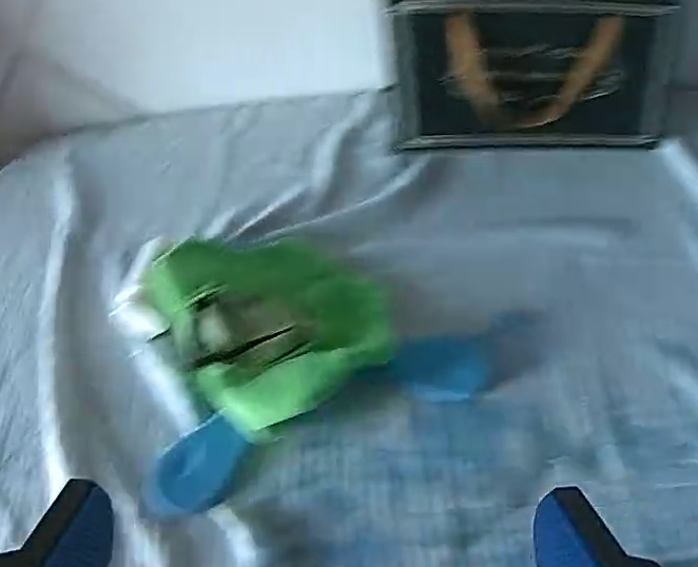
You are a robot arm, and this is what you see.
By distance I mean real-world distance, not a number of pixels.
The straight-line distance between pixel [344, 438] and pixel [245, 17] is 0.465m.
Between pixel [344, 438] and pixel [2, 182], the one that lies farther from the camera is pixel [2, 182].
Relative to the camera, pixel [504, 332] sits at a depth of 0.486m.
